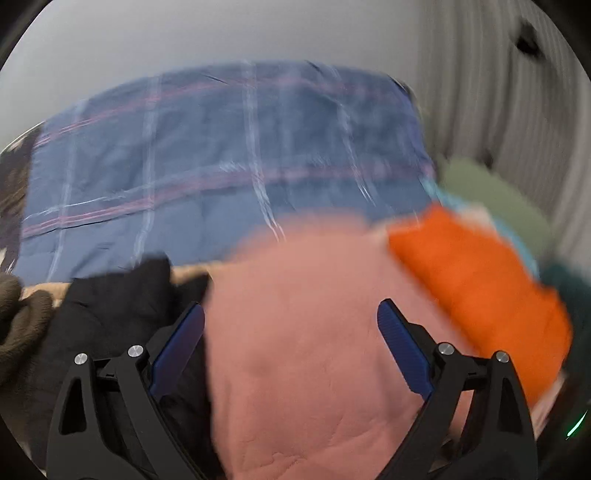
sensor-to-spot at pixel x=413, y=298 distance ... 25.0cm
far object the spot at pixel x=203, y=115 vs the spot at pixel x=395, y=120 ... the spot at pixel x=395, y=120
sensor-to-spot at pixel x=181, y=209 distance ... 55.0cm
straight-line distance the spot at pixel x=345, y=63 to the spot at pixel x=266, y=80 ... 40.9cm
